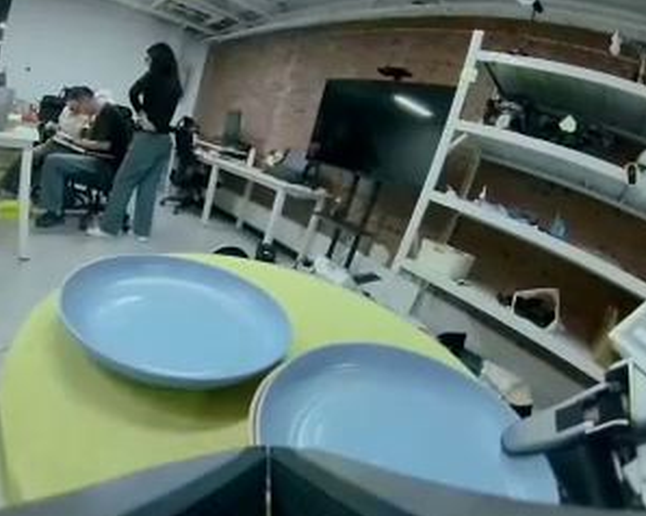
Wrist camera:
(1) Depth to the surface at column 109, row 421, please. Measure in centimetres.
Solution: roughly 18.8 centimetres
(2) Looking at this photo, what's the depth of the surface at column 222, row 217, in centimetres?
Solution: roughly 392.8 centimetres
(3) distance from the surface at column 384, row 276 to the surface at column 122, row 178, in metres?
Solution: roughly 2.210 metres
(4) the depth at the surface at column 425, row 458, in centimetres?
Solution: roughly 24.9 centimetres
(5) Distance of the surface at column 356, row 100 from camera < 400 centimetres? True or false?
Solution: true
